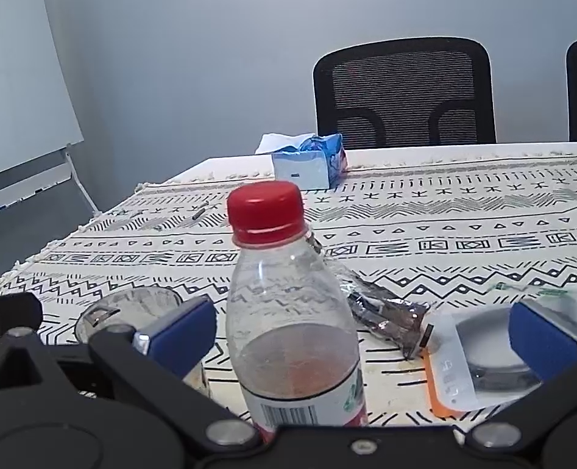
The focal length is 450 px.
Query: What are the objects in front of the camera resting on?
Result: A table with a black-and-white patterned cloth
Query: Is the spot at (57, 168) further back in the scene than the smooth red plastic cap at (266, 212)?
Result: Yes.
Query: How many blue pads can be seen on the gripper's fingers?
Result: There are two blue pads.
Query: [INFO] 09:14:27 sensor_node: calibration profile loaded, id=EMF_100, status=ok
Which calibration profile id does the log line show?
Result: EMF_100
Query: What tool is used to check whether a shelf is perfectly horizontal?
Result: A spirit level
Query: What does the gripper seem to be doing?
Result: Reaching to grasp a plastic bottle
